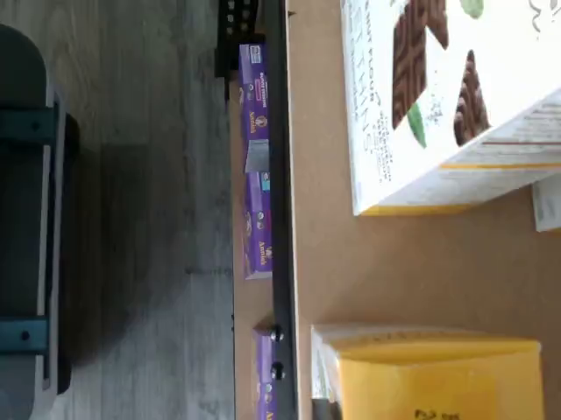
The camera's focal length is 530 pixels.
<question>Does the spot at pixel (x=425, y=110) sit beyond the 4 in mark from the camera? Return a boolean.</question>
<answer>True</answer>
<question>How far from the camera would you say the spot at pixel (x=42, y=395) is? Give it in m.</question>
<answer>The spot at pixel (x=42, y=395) sits about 0.606 m away.</answer>
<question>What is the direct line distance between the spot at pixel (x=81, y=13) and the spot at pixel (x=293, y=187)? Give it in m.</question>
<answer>Looks like 0.932 m.</answer>
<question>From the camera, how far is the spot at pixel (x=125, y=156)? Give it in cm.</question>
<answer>Depth: 97.3 cm.</answer>
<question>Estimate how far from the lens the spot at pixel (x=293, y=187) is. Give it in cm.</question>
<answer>Its depth is about 25.6 cm.</answer>
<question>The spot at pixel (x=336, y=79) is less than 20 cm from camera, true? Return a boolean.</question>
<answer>False</answer>
